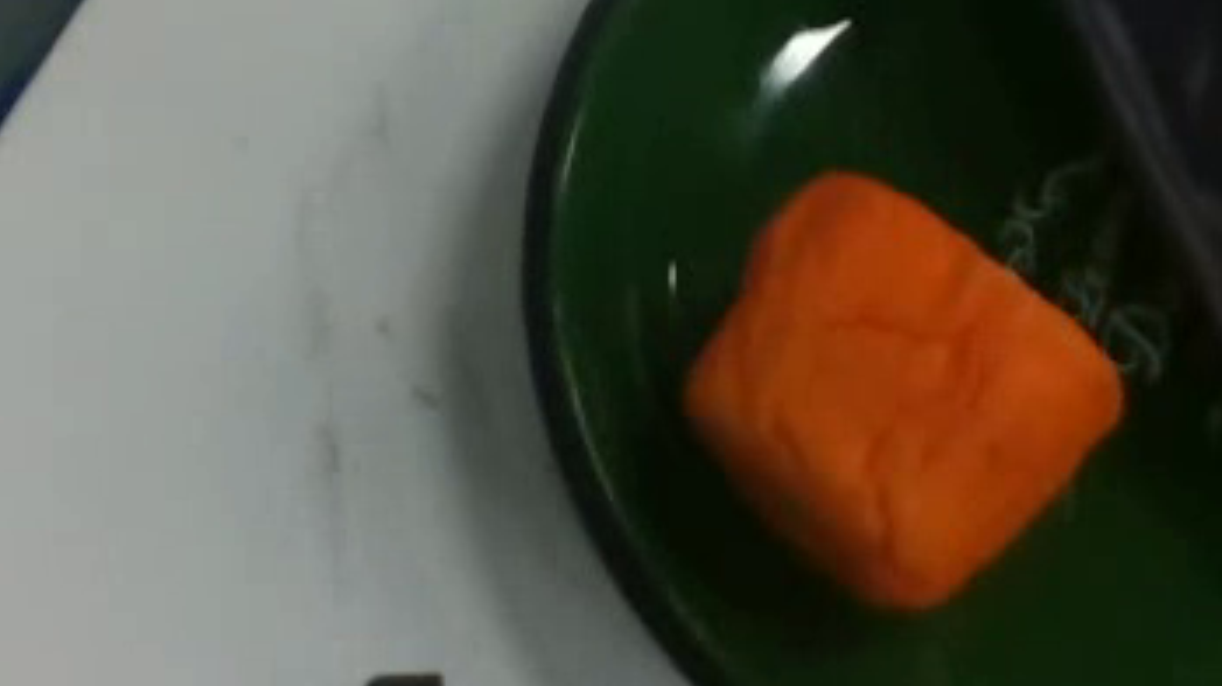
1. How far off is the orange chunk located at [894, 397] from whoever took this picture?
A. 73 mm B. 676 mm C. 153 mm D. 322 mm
D
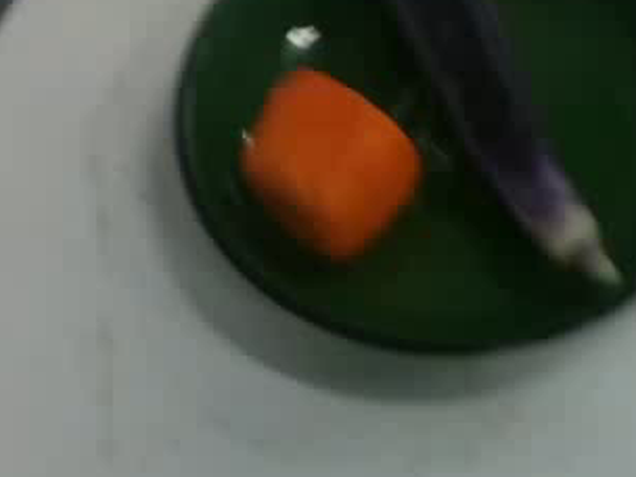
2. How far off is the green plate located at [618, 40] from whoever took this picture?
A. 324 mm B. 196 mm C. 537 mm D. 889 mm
C
